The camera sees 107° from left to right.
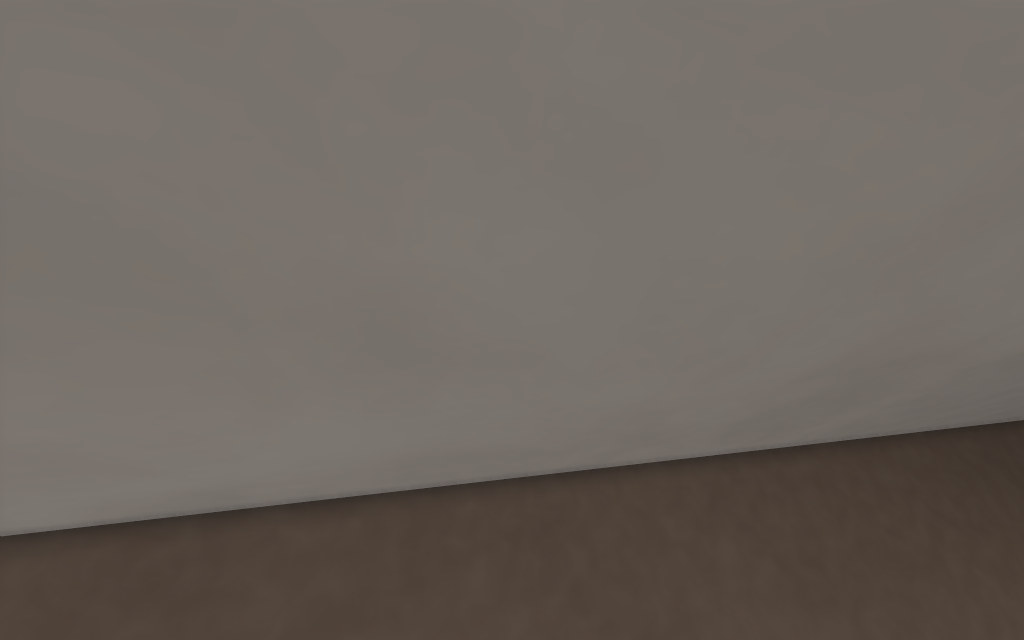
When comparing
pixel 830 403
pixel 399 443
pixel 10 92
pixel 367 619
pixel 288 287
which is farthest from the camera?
pixel 830 403

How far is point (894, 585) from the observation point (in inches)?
29.95

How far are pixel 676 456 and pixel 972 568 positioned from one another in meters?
0.681

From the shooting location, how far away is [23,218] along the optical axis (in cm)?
17.1

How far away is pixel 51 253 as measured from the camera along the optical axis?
18.8 cm

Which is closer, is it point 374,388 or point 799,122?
point 799,122

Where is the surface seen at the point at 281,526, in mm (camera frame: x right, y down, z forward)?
(-370, 332, 617)

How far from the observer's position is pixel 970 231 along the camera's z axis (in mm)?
292

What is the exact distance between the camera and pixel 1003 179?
0.249 metres

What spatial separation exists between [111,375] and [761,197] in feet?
1.485

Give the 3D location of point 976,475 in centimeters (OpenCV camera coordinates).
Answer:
(116.6, 39.0, 96.4)

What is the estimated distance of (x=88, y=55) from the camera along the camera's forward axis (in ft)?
0.422

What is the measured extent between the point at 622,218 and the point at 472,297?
0.360 ft

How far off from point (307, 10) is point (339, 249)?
0.110 m

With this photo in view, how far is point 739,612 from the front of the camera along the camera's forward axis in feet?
2.223

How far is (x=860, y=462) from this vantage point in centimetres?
91.7

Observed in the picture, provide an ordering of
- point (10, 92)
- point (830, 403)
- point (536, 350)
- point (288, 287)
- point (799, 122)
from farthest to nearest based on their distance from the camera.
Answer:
point (830, 403) → point (536, 350) → point (288, 287) → point (799, 122) → point (10, 92)

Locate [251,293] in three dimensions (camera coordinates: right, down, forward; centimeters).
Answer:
(-15.6, -1.6, 23.0)

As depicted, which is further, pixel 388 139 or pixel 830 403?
pixel 830 403

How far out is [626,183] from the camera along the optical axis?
0.206 meters

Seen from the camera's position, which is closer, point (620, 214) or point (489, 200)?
point (489, 200)

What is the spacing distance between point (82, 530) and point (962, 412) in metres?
1.696

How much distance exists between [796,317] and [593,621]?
1.890ft
